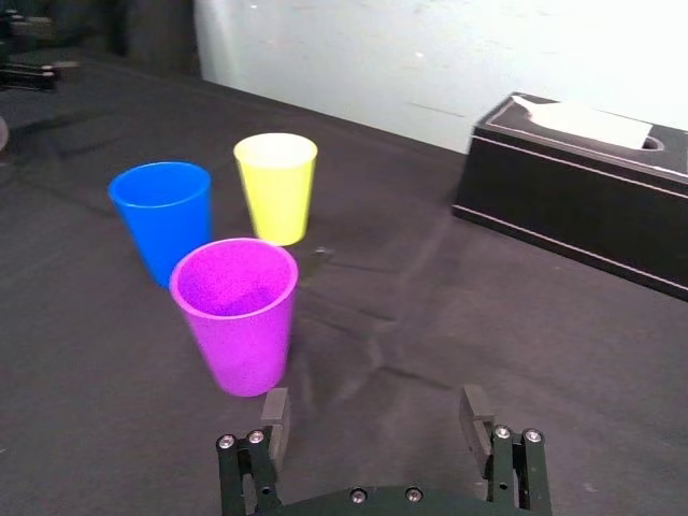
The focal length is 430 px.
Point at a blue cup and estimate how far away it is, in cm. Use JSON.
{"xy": [163, 214], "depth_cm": 27.1}
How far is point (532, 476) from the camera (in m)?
0.14
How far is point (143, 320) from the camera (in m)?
0.30
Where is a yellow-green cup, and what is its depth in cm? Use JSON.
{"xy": [276, 183], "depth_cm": 32.6}
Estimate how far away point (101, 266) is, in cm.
34.2
